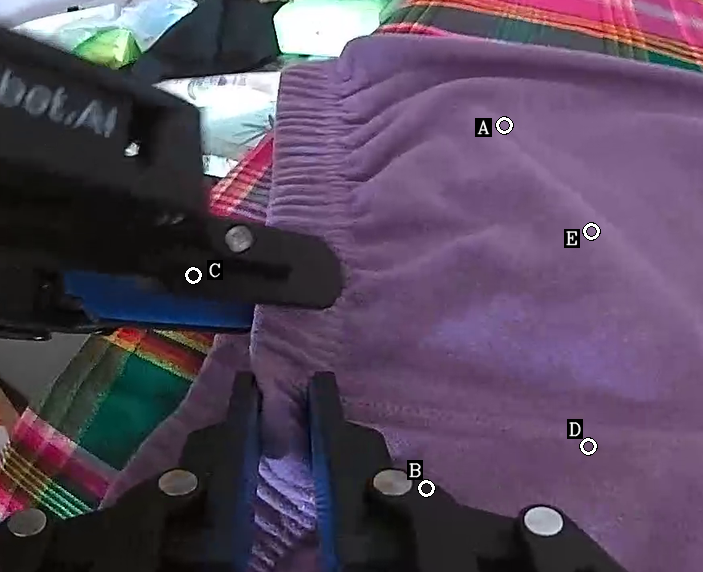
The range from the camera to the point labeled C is 92 mm.
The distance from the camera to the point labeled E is 140 mm.
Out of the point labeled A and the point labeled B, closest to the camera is the point labeled B.
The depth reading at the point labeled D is 106 mm.
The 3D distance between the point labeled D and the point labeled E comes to 67 mm.
